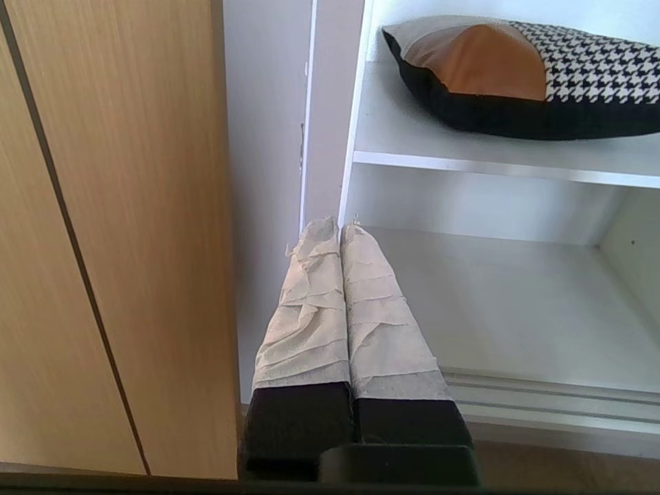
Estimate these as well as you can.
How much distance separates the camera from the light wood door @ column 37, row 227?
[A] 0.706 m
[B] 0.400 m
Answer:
B
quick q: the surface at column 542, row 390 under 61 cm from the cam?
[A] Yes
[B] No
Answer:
B
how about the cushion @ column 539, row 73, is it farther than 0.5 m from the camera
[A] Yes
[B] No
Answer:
A
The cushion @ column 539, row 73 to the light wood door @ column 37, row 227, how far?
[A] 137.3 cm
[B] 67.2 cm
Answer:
B
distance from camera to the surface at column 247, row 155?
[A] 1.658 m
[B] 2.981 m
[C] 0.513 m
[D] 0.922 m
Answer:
C
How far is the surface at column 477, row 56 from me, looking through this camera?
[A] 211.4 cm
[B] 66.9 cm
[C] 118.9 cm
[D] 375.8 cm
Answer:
B
